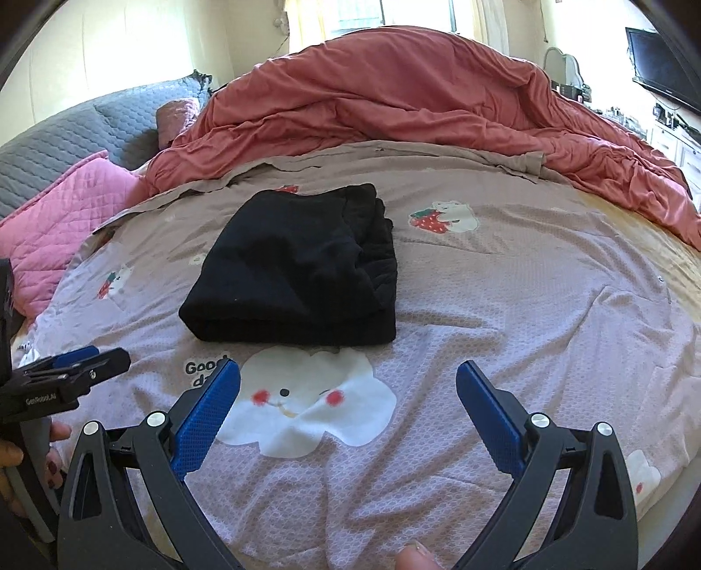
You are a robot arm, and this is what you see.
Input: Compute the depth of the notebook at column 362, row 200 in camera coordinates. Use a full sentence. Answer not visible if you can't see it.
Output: not visible
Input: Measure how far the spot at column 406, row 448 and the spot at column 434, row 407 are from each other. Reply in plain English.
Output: Straight-line distance, the spot at column 406, row 448 to the spot at column 434, row 407: 3.3 cm.
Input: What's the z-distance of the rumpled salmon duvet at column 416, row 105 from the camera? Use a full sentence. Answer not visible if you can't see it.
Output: Looking through the camera, the rumpled salmon duvet at column 416, row 105 is about 54.9 cm away.
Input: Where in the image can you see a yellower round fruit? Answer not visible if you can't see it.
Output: not visible
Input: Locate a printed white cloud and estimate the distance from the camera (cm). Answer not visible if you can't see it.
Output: column 316, row 408, 16.2 cm
